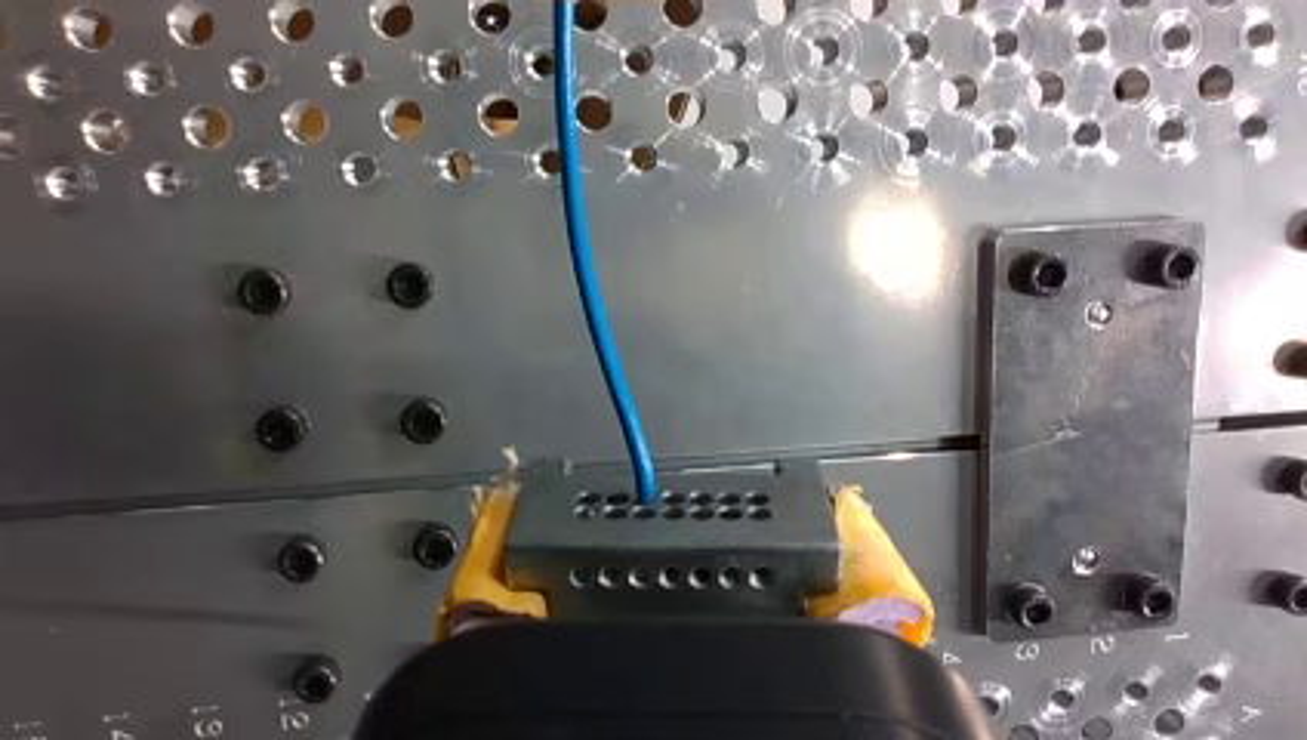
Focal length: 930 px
<question>The black bolted plate width?
A. 2.0 in
B. 0.4 in
C. 4.2 in
D. 0.9 in</question>
<answer>A</answer>
<question>The black bolted plate length?
A. 6.8 in
B. 11.8 in
C. 20.4 in
D. 3.9 in</question>
<answer>D</answer>
<question>At what distance from the camera does the black bolted plate appear?
A. 14.6 in
B. 8.6 in</question>
<answer>B</answer>
<question>Camera distance of the grey connector?
A. 7.2 in
B. 4.4 in</question>
<answer>B</answer>
